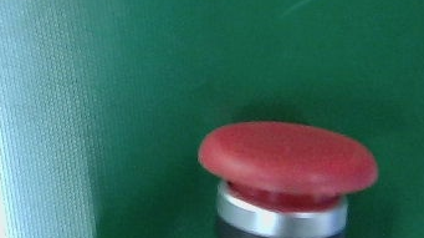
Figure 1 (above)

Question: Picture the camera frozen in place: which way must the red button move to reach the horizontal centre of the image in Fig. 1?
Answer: Left

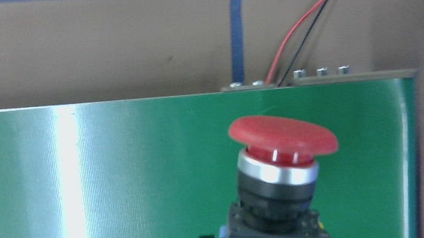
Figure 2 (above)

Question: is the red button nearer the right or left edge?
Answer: Right

